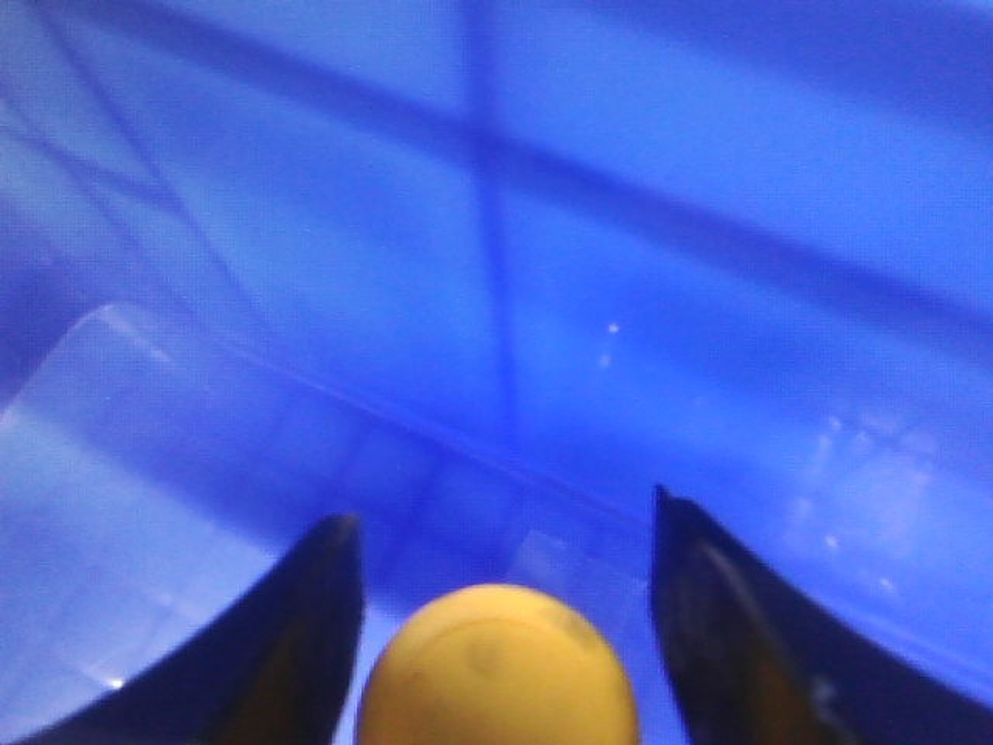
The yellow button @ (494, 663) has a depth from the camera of 10.5 centimetres.
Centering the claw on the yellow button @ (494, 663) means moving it 0.3 centimetres left and 0.6 centimetres down.
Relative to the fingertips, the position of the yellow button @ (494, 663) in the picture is lower.
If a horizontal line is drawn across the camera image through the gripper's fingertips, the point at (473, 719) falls below it.
